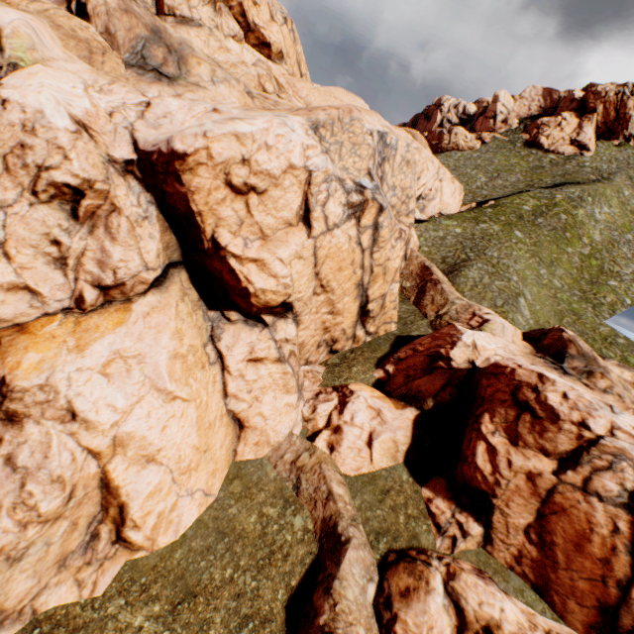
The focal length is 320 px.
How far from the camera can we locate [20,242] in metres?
12.8

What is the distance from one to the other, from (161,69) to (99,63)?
10.9ft

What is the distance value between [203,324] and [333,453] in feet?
32.3

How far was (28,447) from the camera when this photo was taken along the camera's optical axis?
10883 mm

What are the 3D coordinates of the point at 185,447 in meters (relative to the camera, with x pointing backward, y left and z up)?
(-13.96, 5.78, -5.74)

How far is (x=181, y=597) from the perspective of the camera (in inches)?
456

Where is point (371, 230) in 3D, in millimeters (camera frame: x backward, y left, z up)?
(-19375, -3360, 5298)

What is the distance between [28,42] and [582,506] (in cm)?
3244

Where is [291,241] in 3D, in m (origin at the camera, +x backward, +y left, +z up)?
(-16.27, 1.30, 3.89)

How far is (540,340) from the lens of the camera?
1035 inches

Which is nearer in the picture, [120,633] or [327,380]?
[120,633]

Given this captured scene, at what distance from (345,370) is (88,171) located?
17.8 m

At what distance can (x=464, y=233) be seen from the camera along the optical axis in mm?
37438

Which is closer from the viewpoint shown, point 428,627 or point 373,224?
point 428,627

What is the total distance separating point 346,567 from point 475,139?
86163 millimetres

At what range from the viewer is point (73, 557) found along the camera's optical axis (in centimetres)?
1150

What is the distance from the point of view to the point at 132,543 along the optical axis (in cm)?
1238

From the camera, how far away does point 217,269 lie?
626 inches

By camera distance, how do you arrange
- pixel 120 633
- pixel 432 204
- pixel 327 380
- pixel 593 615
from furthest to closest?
pixel 432 204 → pixel 327 380 → pixel 593 615 → pixel 120 633

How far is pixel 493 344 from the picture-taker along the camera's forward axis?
23000mm

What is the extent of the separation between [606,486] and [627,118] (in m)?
85.4

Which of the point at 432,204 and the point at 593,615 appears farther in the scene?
the point at 432,204

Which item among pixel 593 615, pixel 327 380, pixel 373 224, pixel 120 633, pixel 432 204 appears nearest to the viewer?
pixel 120 633
